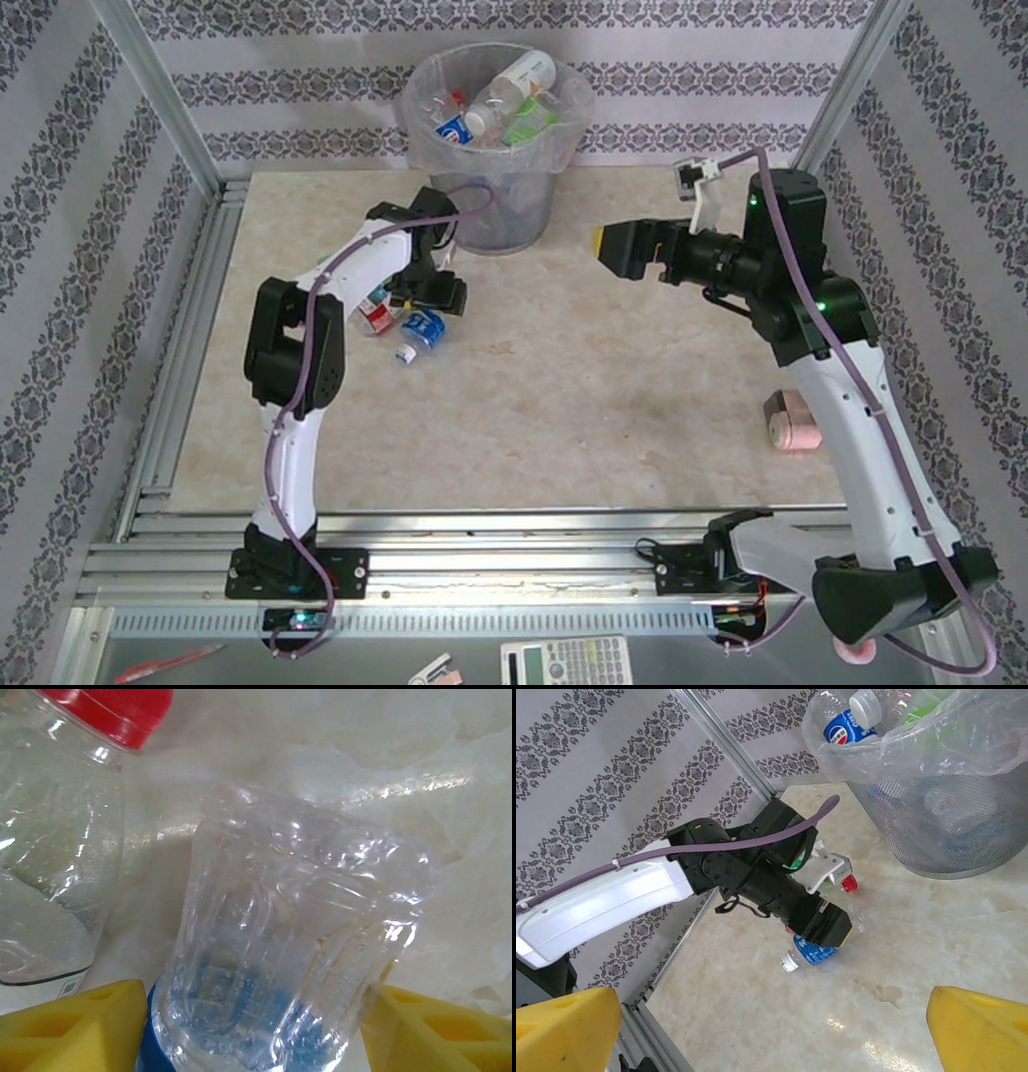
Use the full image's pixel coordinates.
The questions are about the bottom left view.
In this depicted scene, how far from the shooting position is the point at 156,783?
0.109m

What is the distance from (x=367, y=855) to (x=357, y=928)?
0.091 ft

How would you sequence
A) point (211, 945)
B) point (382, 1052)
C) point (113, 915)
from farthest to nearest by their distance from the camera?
point (113, 915), point (211, 945), point (382, 1052)

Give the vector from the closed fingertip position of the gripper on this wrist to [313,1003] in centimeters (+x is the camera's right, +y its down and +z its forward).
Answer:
(1.8, 0.2, 0.1)

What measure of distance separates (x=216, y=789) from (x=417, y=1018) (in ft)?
0.295

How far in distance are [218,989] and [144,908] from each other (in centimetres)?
4.9

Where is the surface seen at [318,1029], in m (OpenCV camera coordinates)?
(0.020, 0.044, 0.094)

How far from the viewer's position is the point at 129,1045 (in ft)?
0.266

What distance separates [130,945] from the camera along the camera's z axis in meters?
0.128

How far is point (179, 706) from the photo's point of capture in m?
0.102

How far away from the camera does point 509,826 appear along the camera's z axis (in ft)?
0.388

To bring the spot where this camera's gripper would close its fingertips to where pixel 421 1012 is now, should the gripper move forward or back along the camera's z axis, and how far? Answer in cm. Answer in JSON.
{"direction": "back", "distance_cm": 2.2}

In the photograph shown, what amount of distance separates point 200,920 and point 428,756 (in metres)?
0.098

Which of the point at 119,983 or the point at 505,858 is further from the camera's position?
the point at 505,858

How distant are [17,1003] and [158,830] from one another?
6.9 centimetres

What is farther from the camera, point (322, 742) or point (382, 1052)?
point (322, 742)

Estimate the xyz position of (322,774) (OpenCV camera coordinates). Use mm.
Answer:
(25, -38, 110)

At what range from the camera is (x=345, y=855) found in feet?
0.385

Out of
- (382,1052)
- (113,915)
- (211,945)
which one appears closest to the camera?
(382,1052)

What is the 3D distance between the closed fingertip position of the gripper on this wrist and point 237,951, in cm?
1.5

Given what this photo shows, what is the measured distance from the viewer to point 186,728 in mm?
104

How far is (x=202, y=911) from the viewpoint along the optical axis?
110 millimetres

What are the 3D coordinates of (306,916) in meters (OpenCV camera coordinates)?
(0.020, 0.012, 0.111)

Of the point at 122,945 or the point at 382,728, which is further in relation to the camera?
the point at 122,945

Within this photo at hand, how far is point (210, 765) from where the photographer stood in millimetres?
108

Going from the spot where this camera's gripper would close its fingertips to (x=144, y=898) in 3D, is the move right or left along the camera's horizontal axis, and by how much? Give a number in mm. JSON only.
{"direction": "left", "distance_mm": 42}
